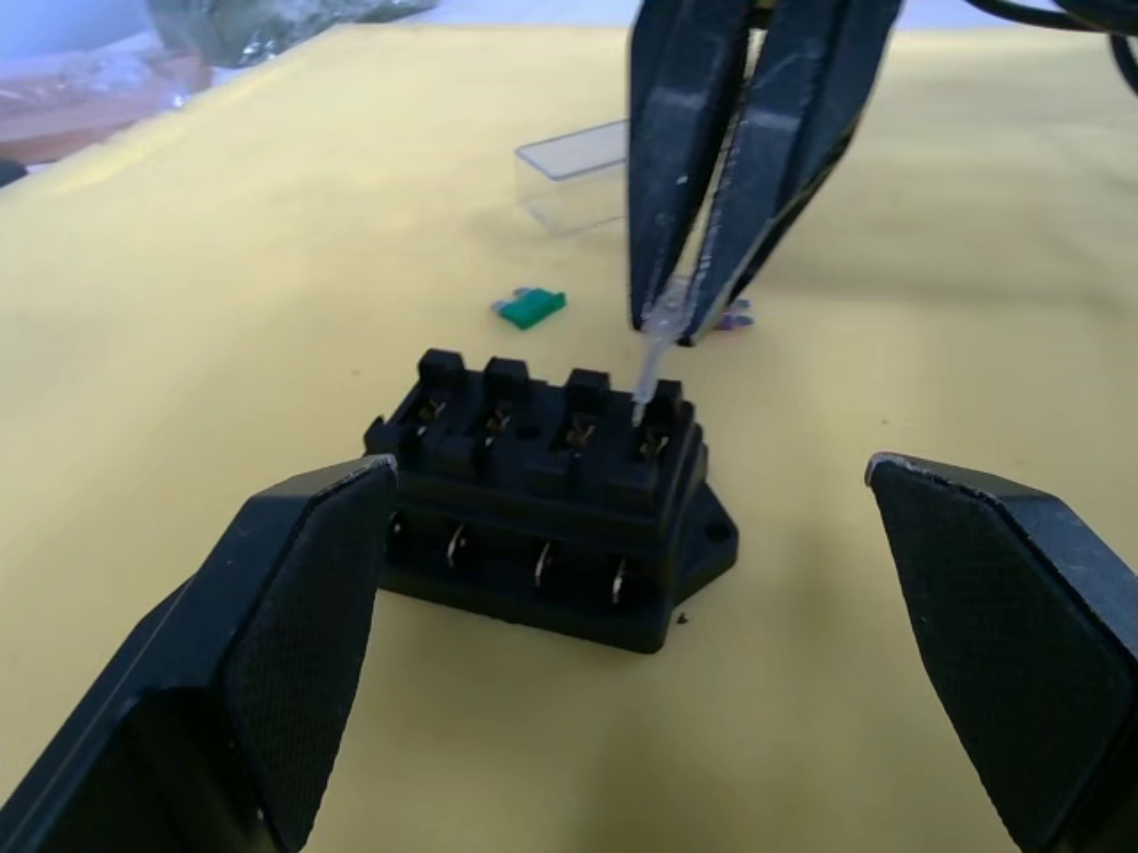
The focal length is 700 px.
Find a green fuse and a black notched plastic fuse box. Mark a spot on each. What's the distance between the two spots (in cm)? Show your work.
Green fuse: pixel (530, 302), depth ≈ 21.9 cm
Black notched plastic fuse box: pixel (546, 514), depth ≈ 12.8 cm
Offset in the image plane ≈ 5.5 cm
Depth offset = 21.9 - 12.8 = 9.1 cm
Total distance = √(offset in the image plane² + depth offset²) = √(5.5² + 9.1²) = 10.6 cm
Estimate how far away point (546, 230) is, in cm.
26.6
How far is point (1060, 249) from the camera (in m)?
0.219
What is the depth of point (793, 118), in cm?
9.1
